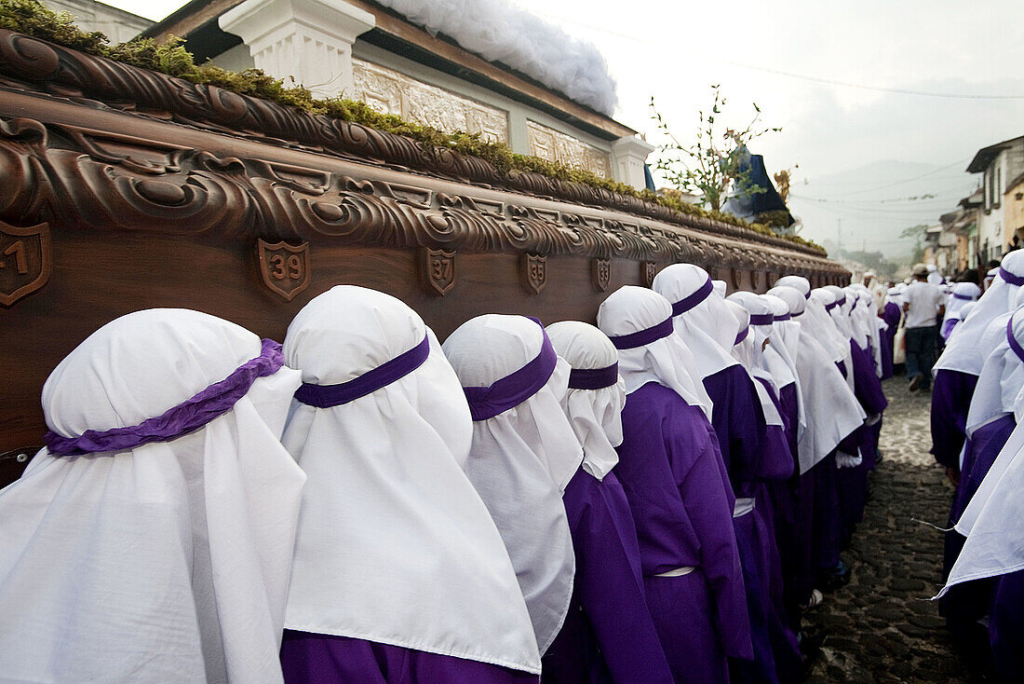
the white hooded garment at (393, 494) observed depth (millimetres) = 1405
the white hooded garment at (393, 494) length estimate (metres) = 0.760
